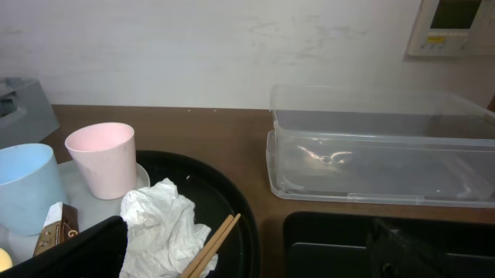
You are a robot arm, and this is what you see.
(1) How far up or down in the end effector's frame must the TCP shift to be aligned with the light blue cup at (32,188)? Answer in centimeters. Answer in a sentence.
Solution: Move 8.0cm down.
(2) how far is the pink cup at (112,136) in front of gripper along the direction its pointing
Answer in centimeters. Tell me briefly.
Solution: About 24.0cm along the axis.
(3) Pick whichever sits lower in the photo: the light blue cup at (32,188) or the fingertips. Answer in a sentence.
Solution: The fingertips are lower in the photo.
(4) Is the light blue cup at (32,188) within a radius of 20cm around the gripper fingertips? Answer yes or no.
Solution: No.
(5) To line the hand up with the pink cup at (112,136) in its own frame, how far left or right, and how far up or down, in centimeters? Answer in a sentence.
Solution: It's 18.4cm left and 6.9cm down.
